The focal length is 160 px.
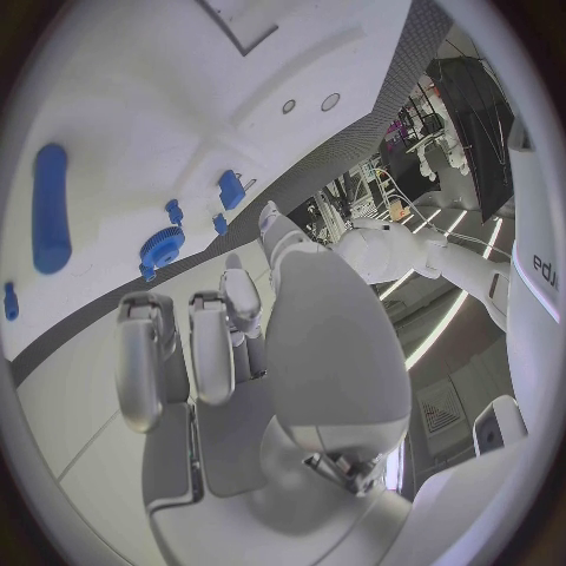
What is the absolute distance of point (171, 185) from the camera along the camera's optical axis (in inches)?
4.26

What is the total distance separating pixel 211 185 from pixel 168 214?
0.052m

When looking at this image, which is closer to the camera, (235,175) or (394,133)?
(235,175)

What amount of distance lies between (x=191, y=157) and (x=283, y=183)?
23.1 centimetres

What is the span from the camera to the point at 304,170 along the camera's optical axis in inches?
11.49

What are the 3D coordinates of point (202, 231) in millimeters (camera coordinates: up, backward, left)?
(70, -247, 127)

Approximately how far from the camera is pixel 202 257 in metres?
0.412

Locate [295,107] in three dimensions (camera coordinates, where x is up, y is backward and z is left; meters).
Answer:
(0.120, -0.104, -0.016)

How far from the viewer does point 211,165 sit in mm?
120

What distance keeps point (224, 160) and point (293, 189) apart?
277 millimetres

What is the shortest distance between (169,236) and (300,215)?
1.800 m

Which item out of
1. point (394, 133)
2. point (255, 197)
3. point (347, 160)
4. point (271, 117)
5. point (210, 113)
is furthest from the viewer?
point (394, 133)

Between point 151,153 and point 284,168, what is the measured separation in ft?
0.615

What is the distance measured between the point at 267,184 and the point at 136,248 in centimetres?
20.0

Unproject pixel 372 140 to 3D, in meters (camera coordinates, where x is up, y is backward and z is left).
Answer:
(0.290, -0.300, -0.241)

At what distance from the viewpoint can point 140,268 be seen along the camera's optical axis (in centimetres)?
17.5

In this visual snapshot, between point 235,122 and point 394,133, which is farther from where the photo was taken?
point 394,133

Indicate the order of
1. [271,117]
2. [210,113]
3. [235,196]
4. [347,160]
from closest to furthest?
[210,113] < [271,117] < [235,196] < [347,160]

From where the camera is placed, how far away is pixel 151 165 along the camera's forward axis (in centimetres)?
7.6

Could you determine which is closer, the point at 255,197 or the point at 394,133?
the point at 255,197

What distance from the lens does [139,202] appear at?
0.094 metres

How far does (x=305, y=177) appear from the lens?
0.338 meters

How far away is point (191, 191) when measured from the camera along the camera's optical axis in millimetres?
135
